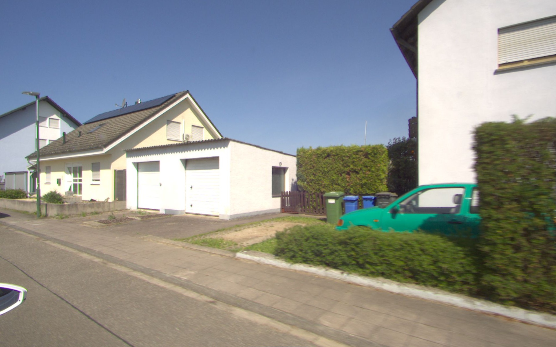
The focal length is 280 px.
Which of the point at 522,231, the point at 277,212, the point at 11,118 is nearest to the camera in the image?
the point at 522,231

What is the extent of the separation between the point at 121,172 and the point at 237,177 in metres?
9.15

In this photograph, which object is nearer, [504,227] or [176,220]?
[504,227]

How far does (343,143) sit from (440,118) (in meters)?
3.71

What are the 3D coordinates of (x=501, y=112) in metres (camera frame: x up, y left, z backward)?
(1.80, -6.34, -8.07)

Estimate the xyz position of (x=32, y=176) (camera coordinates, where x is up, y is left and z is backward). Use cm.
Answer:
(22, 2159, -2499)

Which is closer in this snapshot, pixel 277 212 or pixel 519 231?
pixel 519 231

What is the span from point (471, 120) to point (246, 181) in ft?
25.1

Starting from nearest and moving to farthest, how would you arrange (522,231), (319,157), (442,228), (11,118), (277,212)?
1. (522,231)
2. (442,228)
3. (319,157)
4. (277,212)
5. (11,118)

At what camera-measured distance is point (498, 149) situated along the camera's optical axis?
122 inches

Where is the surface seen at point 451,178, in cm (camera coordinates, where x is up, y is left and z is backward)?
(1, -535, -876)

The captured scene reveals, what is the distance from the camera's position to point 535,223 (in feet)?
9.72

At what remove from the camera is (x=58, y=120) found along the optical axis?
36.6m

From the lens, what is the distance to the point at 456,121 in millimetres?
8690

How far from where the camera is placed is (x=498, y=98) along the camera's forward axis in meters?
8.12

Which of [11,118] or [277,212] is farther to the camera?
[11,118]

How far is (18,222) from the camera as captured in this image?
1065cm

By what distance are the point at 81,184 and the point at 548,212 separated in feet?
73.8

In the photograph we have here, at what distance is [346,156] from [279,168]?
3441mm

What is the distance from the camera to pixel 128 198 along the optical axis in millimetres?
14340

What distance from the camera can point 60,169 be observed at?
20.5 m

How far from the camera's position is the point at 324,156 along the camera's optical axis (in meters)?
11.7

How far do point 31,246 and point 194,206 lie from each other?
18.4ft
